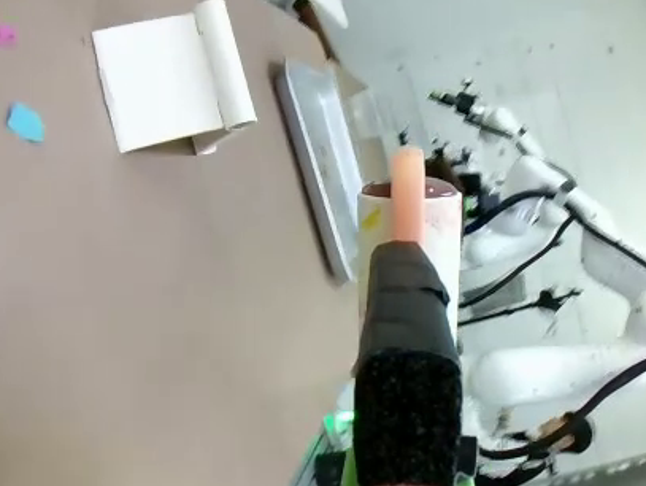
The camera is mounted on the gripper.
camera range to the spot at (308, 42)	1125 millimetres.
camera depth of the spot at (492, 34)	3680 millimetres.
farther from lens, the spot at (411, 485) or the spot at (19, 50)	The spot at (19, 50).
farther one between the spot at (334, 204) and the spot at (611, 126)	The spot at (611, 126).
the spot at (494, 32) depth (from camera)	3676 millimetres.
